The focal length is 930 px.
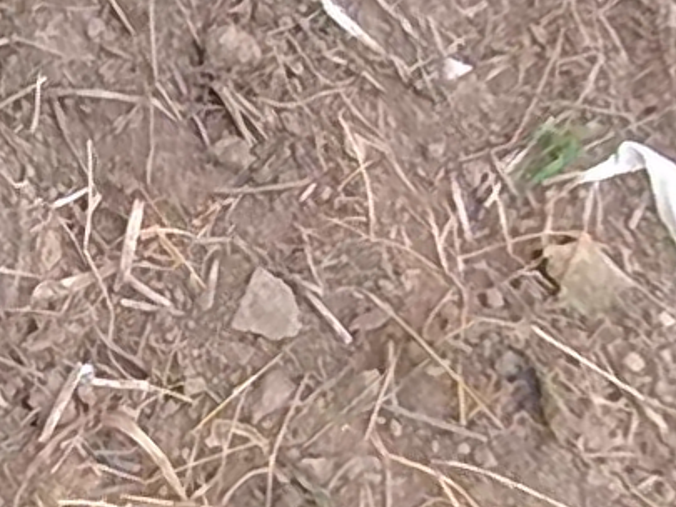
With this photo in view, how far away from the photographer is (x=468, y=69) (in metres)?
0.62

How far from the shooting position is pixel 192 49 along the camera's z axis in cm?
57.2

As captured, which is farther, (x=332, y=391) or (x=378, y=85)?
(x=378, y=85)

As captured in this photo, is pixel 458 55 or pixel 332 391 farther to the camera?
pixel 458 55

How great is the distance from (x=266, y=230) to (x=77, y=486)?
0.584 ft

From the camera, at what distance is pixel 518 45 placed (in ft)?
2.09

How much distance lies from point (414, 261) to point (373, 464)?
12.2cm

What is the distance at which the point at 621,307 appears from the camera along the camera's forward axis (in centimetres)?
57.1

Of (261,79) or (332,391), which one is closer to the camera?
(332,391)

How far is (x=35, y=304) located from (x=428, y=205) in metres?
0.24

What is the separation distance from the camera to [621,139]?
0.62 metres

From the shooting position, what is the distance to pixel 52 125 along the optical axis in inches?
21.16

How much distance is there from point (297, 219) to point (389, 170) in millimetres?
70

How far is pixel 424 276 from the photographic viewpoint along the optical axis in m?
0.54

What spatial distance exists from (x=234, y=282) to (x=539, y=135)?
219 mm

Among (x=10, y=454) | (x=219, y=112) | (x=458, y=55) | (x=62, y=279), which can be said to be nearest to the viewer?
(x=10, y=454)

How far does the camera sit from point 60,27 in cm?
56.0

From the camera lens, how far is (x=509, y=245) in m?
0.57

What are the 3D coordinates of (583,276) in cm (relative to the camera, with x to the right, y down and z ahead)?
(13.1, 1.4, 55.3)

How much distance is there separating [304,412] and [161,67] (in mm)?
227

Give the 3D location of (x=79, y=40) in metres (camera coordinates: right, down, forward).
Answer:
(-0.157, -0.130, 0.560)

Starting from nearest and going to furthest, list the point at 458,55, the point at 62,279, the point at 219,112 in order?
the point at 62,279
the point at 219,112
the point at 458,55

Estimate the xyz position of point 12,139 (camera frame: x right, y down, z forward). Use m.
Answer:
(-0.190, -0.068, 0.527)
